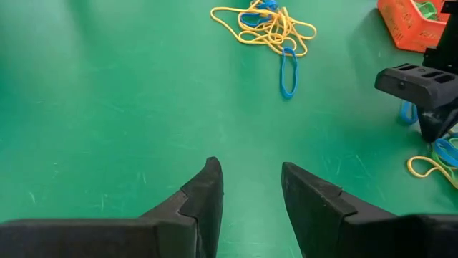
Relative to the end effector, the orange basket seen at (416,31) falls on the right.
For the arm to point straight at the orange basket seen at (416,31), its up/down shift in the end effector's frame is 72 millimeters up.
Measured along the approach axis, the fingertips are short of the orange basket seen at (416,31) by 268 millimeters.
